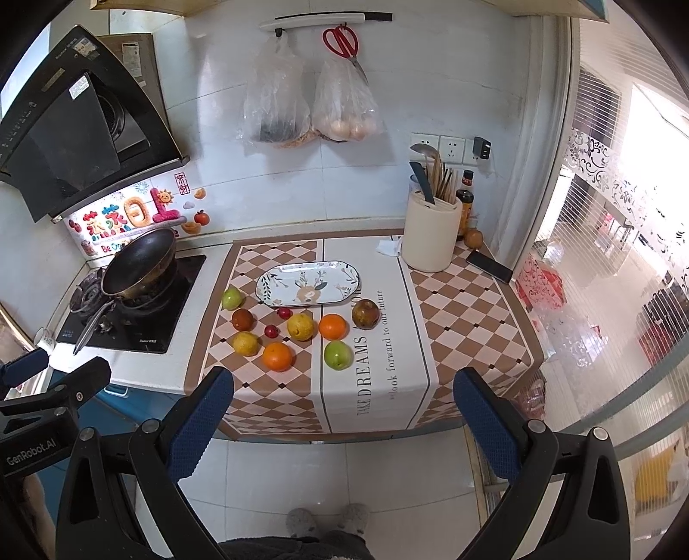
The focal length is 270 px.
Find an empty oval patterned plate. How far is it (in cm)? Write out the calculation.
Location: (309, 282)
Opposite edges: (256, 288), (360, 280)
Span in the image = sqrt((360 - 256)^2 + (288 - 280)^2) = 104 px
True span ≈ 28.5 cm
Depth = focal length * true span / span in the image = 270 * 28.5 / 104 = 74.0 cm
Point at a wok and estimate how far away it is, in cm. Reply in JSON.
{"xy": [140, 262], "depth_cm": 72.8}
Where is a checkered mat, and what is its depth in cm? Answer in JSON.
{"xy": [275, 405], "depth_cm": 54.7}
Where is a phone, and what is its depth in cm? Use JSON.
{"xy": [490, 266], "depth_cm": 74.2}
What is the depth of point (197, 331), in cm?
63.2
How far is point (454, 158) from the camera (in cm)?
70.9
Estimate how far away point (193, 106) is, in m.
0.536
